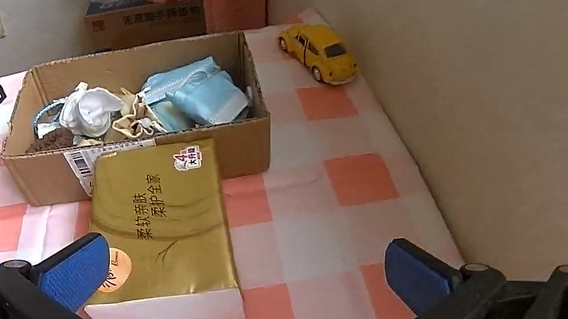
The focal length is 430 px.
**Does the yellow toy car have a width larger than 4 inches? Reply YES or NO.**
NO.

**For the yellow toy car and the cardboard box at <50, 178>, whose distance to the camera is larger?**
The yellow toy car.

